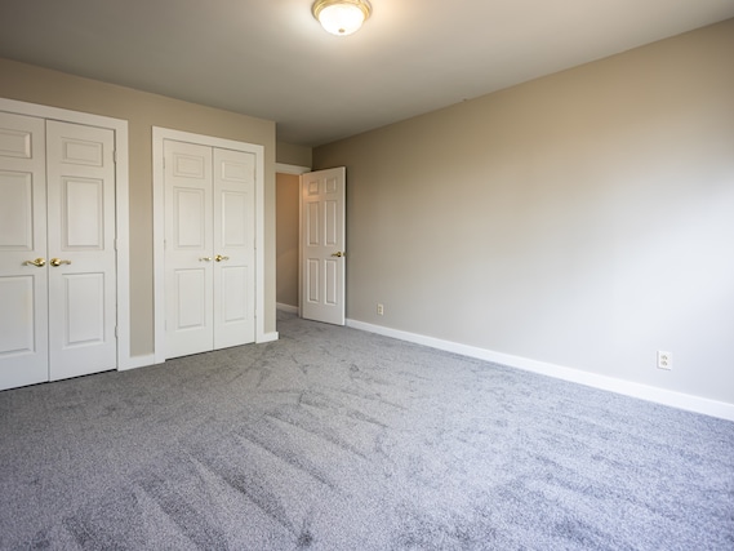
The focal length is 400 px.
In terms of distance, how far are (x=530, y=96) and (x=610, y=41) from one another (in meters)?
0.74

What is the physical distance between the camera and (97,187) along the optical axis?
3281 mm

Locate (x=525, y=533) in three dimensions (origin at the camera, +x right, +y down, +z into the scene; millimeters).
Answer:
(617, 1009, 1590)

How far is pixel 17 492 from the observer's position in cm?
172

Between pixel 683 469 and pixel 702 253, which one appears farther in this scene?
pixel 702 253

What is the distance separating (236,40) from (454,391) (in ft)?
9.70

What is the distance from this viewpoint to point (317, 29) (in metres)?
2.56

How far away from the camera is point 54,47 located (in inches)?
106

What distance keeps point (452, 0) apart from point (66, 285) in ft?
11.4

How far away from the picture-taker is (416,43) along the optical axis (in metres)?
2.77

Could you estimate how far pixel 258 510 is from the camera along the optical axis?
1.66m

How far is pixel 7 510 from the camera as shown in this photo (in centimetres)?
160

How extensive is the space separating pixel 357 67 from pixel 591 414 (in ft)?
9.90

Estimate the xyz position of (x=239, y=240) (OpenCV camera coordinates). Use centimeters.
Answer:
(-139, -38, 426)

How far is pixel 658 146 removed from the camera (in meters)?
2.88

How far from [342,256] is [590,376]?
10.2 feet

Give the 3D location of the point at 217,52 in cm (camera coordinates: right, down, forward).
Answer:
(-108, -161, 284)

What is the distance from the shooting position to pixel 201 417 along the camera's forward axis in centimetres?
253

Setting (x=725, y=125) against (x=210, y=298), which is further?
(x=210, y=298)

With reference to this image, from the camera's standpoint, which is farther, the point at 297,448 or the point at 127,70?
the point at 127,70

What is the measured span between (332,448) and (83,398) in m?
1.97

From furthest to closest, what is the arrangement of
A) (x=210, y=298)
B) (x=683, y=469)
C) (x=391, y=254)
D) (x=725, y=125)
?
(x=391, y=254) → (x=210, y=298) → (x=725, y=125) → (x=683, y=469)

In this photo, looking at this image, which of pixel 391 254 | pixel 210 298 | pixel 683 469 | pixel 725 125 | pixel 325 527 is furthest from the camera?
pixel 391 254
